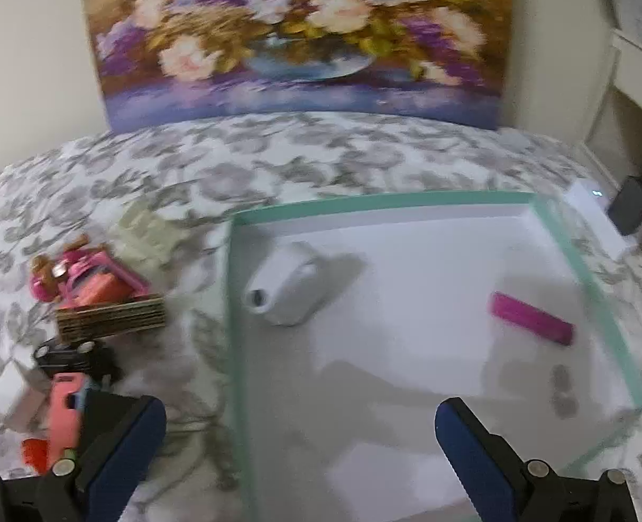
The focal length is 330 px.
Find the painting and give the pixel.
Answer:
(297, 19)

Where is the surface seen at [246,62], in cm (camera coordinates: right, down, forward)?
(-9.1, -26.4, 36.3)

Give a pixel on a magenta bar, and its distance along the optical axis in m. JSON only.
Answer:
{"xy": [532, 319], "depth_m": 0.203}

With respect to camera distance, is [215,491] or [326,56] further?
[326,56]

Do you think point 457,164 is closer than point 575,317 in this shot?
No

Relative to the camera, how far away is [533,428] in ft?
0.529

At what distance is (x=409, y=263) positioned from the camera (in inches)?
9.51

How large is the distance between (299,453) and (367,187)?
234 millimetres

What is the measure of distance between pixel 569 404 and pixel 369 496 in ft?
0.533

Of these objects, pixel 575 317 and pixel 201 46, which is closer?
pixel 575 317

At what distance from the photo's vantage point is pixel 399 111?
1.351ft

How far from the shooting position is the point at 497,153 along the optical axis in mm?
374

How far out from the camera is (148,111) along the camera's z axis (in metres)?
0.392

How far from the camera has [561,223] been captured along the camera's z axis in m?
0.295

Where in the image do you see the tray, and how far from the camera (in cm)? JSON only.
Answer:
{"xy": [397, 201], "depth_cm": 25.3}

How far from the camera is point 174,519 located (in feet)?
0.412

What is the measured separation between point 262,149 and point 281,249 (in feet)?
0.659

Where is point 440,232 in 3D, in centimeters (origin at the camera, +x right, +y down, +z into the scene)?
(10.1, -2.6, 26.4)

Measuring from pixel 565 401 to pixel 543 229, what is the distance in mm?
162

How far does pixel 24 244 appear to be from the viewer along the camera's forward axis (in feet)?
0.865
